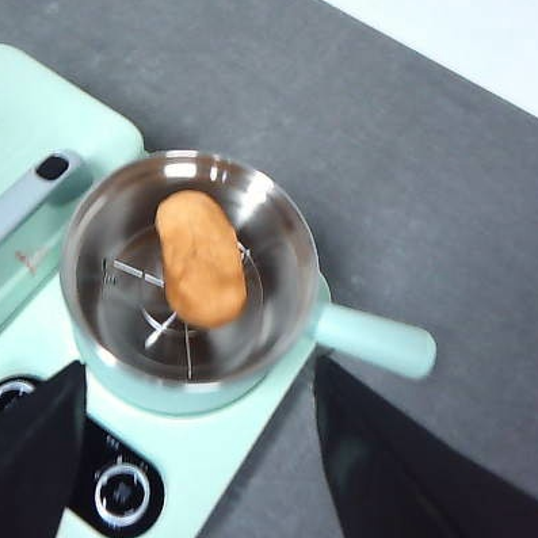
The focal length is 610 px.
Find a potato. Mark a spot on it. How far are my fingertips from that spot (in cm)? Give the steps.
Where the fingertips would meet: at (204, 378), depth ≈ 12.3 cm
Potato: at (199, 258), depth ≈ 36.9 cm
Forward = object depth − fingertip depth = 36.9 − 12.3 = 24.6 cm
Right of the fingertips ≈ -0.1 cm
Down from the fingertips ≈ -1.4 cm
Distance = √(forward² + right² + down²) = √(24.6² + (-0.1)² + (-1.4)²) = 24.6 cm
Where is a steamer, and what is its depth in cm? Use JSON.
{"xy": [110, 275], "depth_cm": 40.6}
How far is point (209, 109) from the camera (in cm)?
60.1
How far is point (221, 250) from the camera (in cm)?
37.2
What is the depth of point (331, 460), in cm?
10.8
